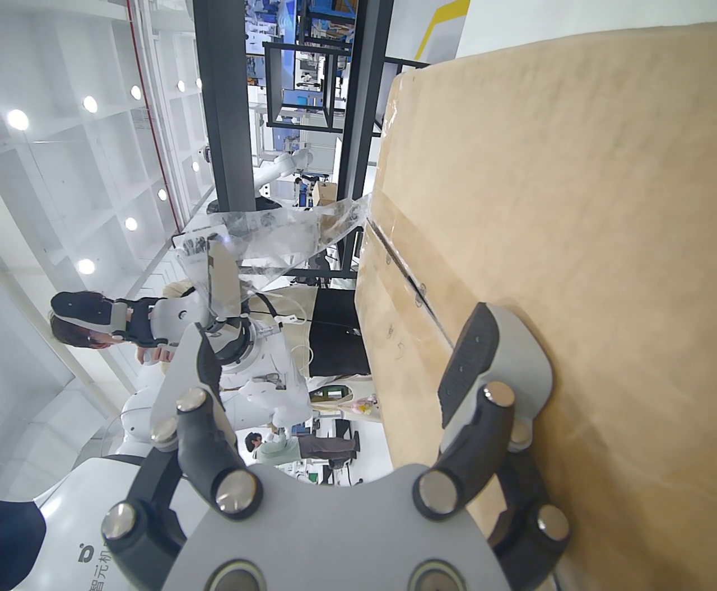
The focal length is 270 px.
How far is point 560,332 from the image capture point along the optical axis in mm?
80

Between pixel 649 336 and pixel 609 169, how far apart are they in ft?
0.143

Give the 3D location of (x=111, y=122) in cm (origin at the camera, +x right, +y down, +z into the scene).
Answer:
(-327.2, -226.7, 335.9)

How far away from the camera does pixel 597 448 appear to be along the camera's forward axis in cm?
6.7

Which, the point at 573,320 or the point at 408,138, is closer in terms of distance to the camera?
the point at 573,320

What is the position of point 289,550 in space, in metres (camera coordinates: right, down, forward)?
(-0.012, 0.048, 0.047)

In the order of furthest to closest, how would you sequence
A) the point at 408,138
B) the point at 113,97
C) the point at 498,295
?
1. the point at 113,97
2. the point at 408,138
3. the point at 498,295

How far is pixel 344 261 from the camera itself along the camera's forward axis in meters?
0.804

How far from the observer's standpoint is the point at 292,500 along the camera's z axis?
54 mm

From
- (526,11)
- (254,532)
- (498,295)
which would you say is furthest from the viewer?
(526,11)

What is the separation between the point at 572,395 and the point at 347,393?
127.9 centimetres

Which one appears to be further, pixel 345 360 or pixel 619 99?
pixel 345 360

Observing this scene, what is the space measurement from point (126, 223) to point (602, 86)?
4988mm

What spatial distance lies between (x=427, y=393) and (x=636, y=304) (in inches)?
4.61

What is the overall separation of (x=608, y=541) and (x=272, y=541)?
0.269ft

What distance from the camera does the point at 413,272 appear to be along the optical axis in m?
0.178

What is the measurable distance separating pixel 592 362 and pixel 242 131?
2.918 ft

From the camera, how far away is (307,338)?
863 millimetres

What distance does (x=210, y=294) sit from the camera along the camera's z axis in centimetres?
19.9

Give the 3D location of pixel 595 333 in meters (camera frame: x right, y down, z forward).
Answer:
(0.065, 0.012, 0.070)

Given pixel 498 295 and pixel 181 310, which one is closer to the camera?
pixel 498 295

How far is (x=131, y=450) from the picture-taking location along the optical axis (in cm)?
41.7

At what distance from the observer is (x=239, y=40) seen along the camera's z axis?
62.8 centimetres
